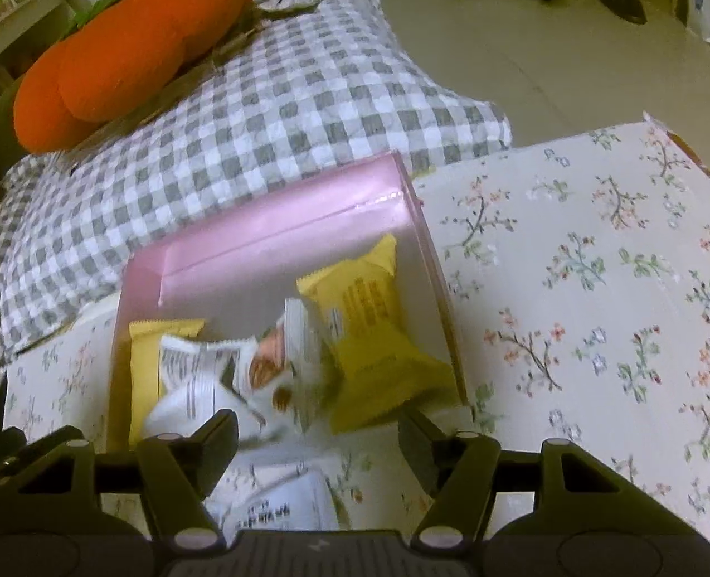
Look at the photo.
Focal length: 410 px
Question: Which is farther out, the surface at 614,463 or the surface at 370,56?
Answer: The surface at 370,56

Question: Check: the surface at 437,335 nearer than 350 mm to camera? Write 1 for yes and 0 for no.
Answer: 1

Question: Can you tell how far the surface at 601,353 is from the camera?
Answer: Approx. 226 mm

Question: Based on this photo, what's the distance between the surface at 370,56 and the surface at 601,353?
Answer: Approx. 321 mm

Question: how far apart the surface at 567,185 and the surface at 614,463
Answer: Approx. 210 mm

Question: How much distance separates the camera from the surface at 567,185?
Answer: Approx. 296 mm

